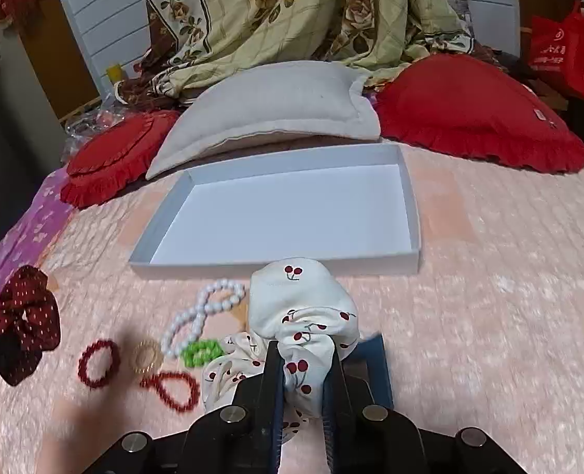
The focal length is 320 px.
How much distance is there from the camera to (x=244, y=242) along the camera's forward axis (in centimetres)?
38.4

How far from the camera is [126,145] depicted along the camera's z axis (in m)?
0.586

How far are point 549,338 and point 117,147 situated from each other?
771 millimetres

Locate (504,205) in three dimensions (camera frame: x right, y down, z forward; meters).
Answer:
(0.265, -0.046, 0.336)

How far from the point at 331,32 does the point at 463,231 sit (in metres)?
0.843

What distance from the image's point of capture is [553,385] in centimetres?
17.5

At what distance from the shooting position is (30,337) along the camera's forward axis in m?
0.176

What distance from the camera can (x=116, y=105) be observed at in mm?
952

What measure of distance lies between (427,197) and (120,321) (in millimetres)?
404

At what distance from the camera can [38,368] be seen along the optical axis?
304mm

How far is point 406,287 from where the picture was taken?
288 mm

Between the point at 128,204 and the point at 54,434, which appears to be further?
the point at 128,204

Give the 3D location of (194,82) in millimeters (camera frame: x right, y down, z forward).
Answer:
(-294, -479, 869)

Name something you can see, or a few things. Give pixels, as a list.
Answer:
- white cherry-print scrunchie (302, 317)

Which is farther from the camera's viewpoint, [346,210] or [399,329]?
[346,210]

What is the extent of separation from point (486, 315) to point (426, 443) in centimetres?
23.2

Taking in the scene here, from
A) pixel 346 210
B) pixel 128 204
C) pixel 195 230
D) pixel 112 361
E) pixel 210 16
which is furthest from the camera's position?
pixel 210 16

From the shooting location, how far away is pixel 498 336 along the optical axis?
0.224 m
